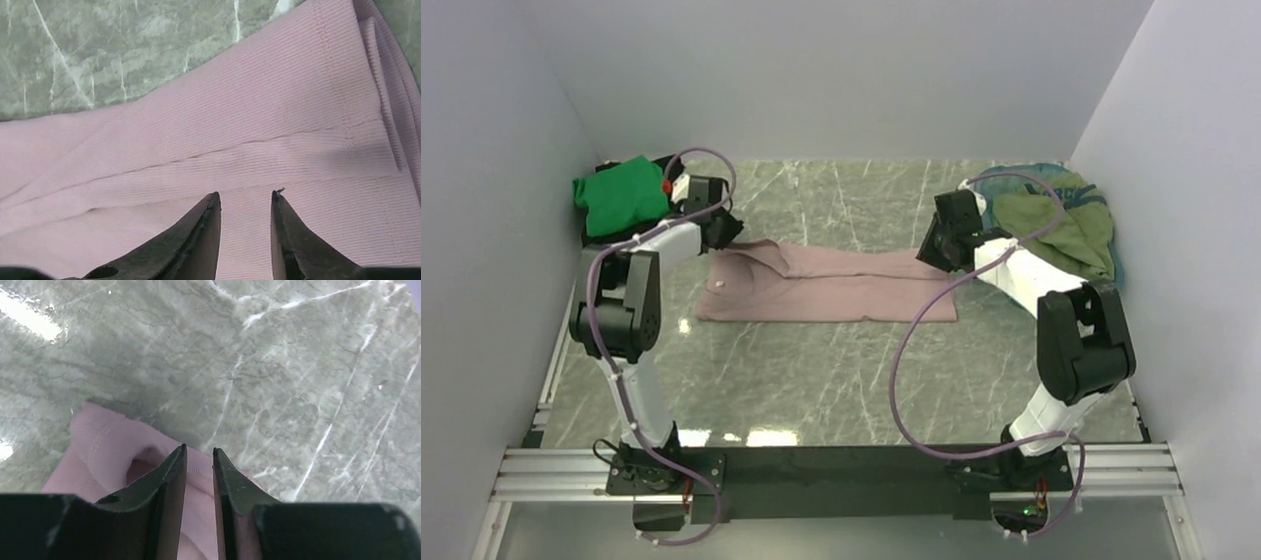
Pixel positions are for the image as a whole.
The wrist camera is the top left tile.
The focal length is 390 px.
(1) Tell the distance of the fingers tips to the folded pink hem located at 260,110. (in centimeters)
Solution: 6.5 centimeters
